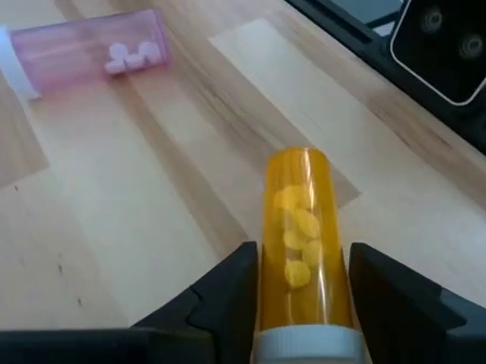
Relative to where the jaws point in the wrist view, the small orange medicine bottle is 4 mm down.
